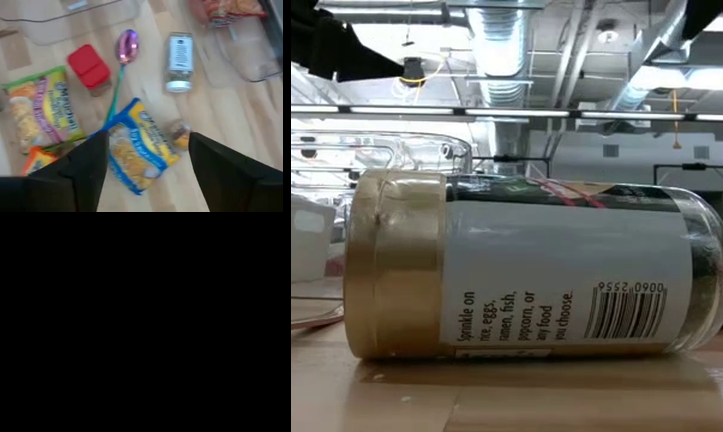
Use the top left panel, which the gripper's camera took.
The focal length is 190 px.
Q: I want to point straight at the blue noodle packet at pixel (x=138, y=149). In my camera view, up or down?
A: down
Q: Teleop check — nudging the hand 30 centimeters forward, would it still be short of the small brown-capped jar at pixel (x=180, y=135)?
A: No
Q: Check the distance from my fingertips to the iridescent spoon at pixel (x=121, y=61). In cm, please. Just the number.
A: 29.1
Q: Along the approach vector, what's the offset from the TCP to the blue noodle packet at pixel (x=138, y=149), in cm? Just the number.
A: 17.8
